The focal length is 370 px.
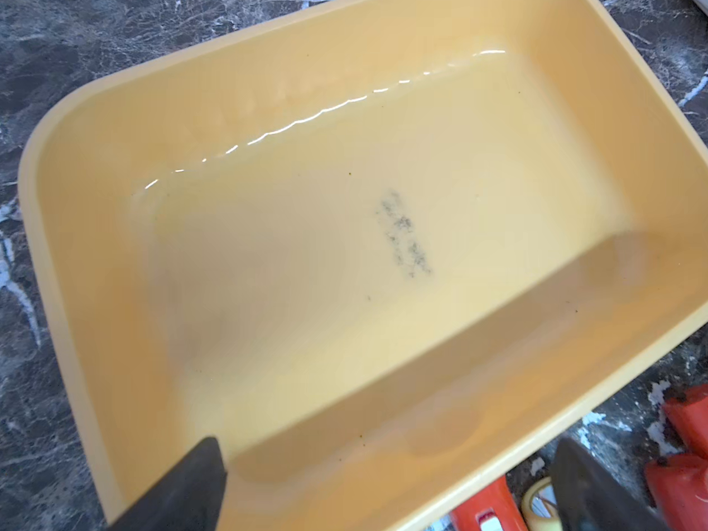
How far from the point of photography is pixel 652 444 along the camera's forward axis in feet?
0.78

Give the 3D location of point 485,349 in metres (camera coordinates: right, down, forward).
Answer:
(0.087, 0.051, 0.243)

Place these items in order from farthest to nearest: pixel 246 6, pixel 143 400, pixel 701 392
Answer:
pixel 246 6
pixel 701 392
pixel 143 400

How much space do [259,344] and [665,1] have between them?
1.521 ft

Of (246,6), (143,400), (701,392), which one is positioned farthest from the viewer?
(246,6)

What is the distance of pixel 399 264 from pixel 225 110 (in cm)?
14.6

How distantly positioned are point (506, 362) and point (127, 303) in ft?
0.76

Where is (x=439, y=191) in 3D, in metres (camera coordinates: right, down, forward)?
(0.063, -0.051, 0.266)

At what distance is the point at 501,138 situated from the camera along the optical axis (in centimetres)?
27.7

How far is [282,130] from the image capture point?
0.27 meters

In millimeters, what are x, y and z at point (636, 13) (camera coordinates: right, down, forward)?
(267, -223, 317)

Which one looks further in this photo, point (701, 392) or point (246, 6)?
point (246, 6)

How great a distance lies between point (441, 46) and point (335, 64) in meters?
0.09

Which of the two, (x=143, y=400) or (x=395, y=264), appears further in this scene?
(x=395, y=264)

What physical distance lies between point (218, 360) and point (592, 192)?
287mm

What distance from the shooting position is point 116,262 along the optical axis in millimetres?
233

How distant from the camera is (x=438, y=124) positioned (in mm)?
278

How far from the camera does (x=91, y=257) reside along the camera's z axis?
0.21 m

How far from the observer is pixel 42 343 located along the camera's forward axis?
0.24 meters

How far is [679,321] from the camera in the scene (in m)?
0.18

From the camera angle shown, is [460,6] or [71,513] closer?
[71,513]

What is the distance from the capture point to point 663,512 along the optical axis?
216mm

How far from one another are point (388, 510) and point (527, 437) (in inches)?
2.69
